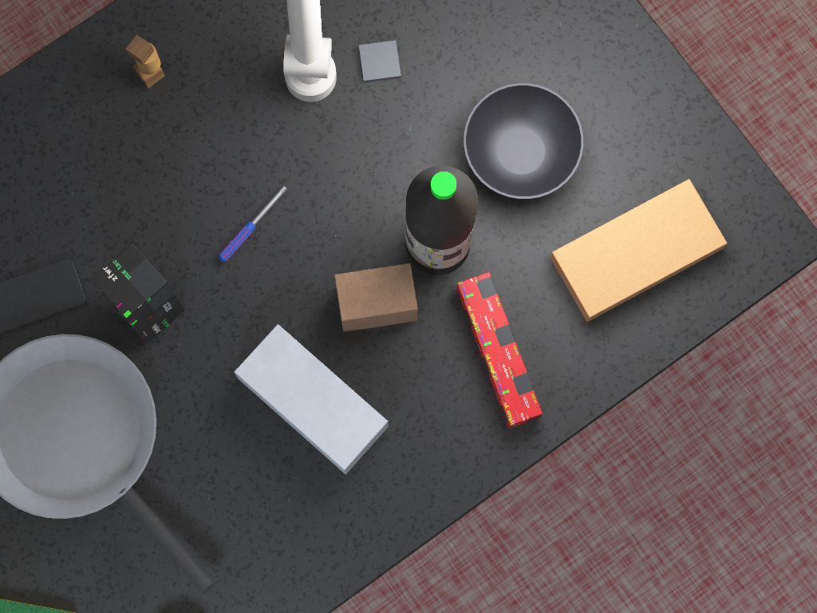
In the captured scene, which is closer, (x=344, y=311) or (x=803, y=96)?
(x=344, y=311)

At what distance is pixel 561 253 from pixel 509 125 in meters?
0.198

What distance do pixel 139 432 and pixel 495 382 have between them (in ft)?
1.552

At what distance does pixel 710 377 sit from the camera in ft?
10.064

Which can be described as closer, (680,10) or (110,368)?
(110,368)

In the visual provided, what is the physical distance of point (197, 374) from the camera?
7.724 feet

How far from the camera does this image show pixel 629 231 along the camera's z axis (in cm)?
235.9

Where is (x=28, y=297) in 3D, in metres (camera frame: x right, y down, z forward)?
(-0.506, -0.012, 2.364)

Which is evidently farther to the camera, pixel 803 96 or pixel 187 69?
pixel 803 96

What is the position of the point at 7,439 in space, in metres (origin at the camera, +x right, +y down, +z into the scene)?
(-0.527, 0.175, 2.333)

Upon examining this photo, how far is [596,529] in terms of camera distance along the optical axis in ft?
9.899

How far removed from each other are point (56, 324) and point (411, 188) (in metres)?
0.544

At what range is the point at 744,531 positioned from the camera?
301.8 cm

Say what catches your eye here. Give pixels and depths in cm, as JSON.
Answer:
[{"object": "pan", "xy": [80, 436], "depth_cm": 233.4}, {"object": "screwdriver", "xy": [246, 230], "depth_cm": 237.7}]

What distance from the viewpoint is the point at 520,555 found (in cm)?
300.8

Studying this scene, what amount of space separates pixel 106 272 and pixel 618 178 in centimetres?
70.7

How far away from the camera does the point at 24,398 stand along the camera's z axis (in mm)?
2343

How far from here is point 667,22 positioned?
10.459 ft
